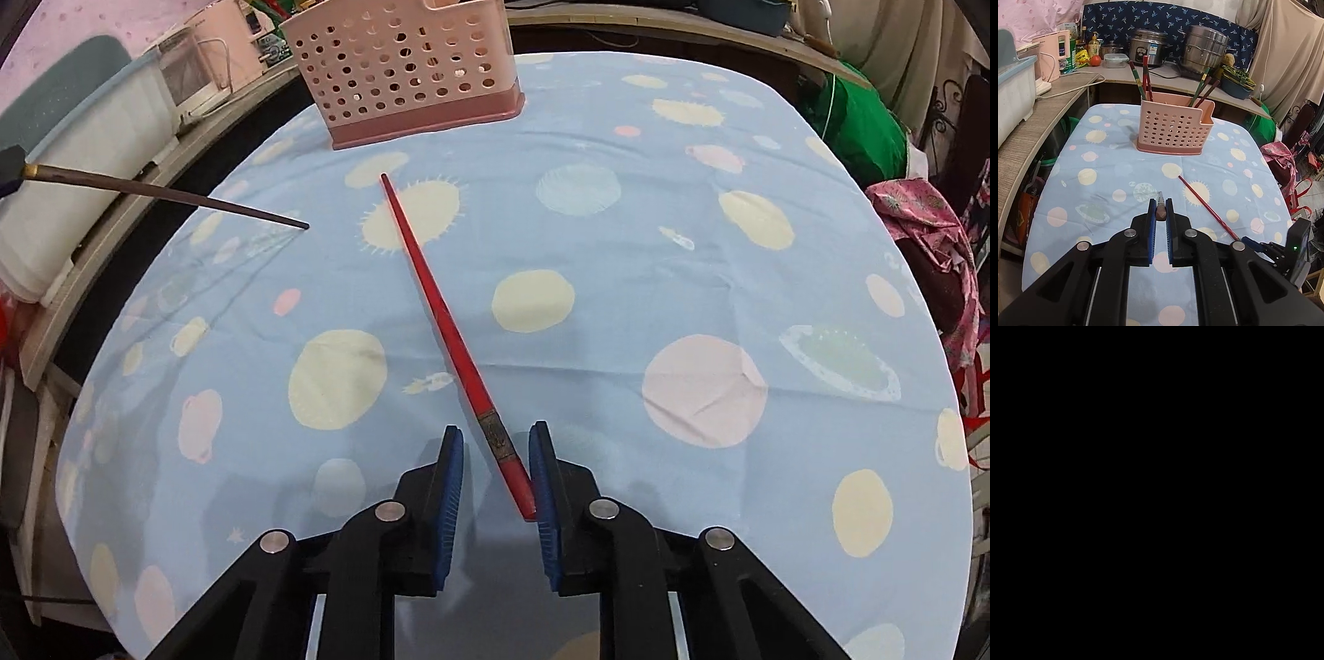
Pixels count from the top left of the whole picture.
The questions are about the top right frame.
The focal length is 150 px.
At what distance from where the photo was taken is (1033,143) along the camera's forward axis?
27.1 cm

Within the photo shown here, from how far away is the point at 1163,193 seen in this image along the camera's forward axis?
335mm

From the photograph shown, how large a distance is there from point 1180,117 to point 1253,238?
1.097 ft

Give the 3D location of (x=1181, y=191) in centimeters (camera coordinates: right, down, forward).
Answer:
(4.7, 6.4, 34.6)

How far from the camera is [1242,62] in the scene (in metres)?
0.934

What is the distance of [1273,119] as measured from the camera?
1121mm

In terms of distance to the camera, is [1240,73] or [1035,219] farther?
[1240,73]

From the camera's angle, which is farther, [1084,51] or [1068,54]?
[1084,51]

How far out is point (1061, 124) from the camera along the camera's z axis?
23.35 inches

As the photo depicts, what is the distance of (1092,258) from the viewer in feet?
0.203

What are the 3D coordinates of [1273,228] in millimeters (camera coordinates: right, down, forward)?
(303, 177, 305)

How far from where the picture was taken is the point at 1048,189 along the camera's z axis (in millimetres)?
278

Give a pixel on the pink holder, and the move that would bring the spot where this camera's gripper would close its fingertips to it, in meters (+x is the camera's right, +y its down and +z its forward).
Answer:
(1173, 125), offset (0.029, -0.122, 0.220)

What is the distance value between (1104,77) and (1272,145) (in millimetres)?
1229

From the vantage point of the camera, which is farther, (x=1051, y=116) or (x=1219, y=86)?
(x=1219, y=86)

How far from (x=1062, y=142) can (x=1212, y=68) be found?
0.956 m

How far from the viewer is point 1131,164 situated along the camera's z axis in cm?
37.3

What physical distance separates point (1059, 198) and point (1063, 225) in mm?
63
